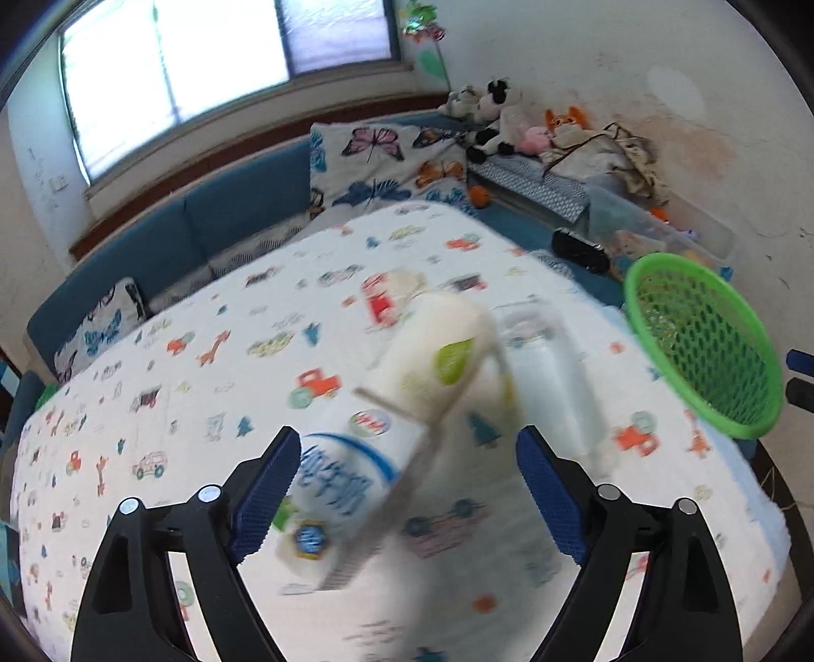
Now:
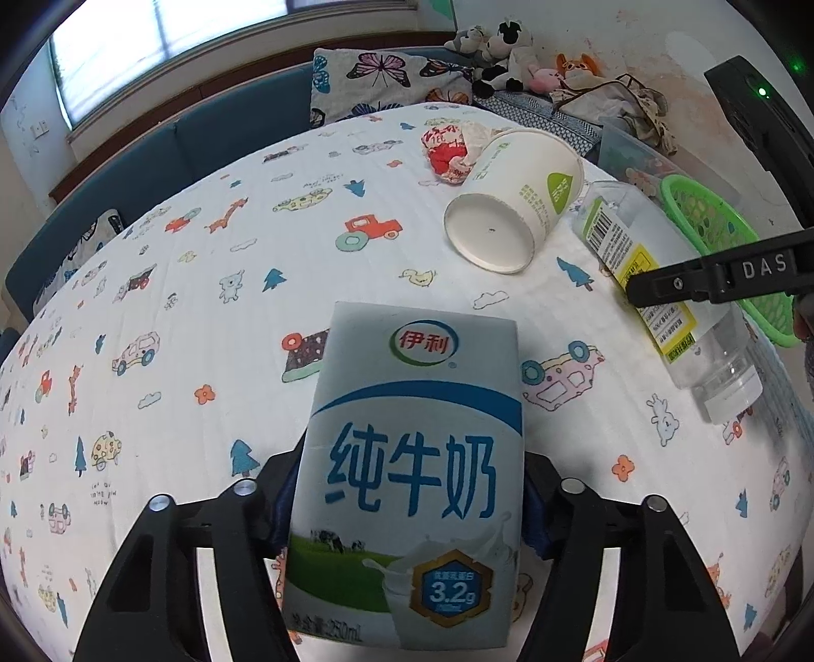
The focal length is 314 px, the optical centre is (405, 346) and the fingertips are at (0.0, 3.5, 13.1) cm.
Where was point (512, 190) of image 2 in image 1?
[395, 383]
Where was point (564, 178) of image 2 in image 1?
[459, 346]
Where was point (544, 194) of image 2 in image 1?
[430, 375]
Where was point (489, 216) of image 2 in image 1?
[376, 407]
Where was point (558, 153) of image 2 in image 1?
[455, 317]
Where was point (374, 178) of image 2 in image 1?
[328, 321]
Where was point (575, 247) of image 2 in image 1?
[494, 392]
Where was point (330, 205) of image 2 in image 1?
[290, 353]
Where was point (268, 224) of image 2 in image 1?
[243, 368]
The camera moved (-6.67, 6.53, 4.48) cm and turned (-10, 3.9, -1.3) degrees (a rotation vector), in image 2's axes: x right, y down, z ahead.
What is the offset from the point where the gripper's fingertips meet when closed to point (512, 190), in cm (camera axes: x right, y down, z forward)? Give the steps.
In image 1: (395, 383)
Lens distortion: too large to triangulate
Depth by eye ≈ 13.1 cm
Right of the camera ≈ 5.1 cm
Down from the camera ≈ -7.5 cm
From the fingertips = (right, down, depth) - fingertips = (5.1, -7.5, 13.1) - (0.0, 3.5, 13.1) = (5.1, -11.0, 0.0) cm
Is that point where the fingertips would close? no
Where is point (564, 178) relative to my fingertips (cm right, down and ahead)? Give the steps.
In image 1: (459, 346)
Lens distortion: too large to triangulate
Depth by eye ≈ 14.4 cm
Right of the camera ≈ 9.1 cm
Down from the camera ≈ -9.6 cm
From the fingertips = (right, down, depth) - fingertips = (9.1, -9.6, 14.4) - (0.0, 3.5, 13.1) = (9.1, -13.1, 1.3) cm
Is that point where the fingertips would close? no
